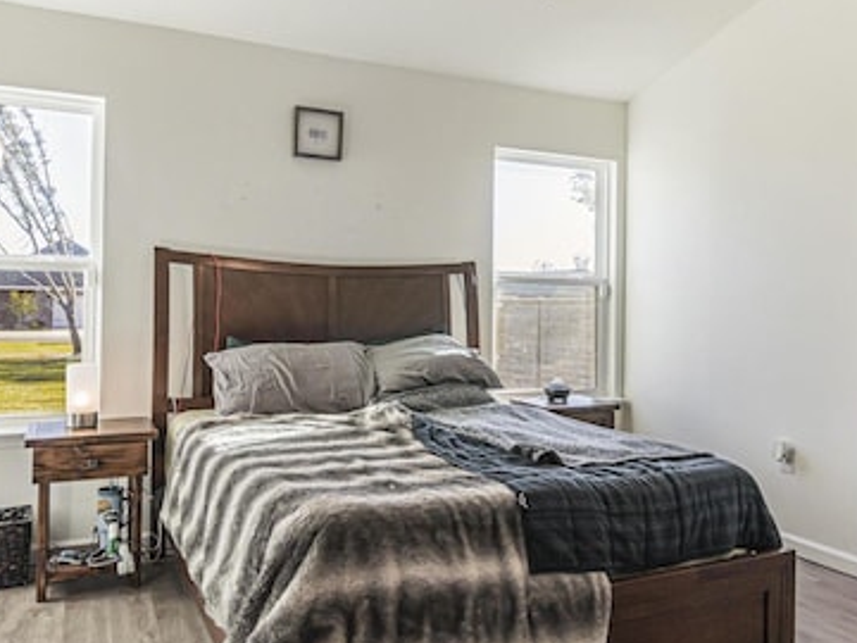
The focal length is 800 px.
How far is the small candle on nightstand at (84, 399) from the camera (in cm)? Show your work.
Edges: (82, 361), (82, 429)
True size ≈ 29.2 cm
Size in pixels = 429 - 361 = 68 px
Distance from the camera = focal length · true size / size in pixels = 800 · 29.2 / 68 = 343.5 cm
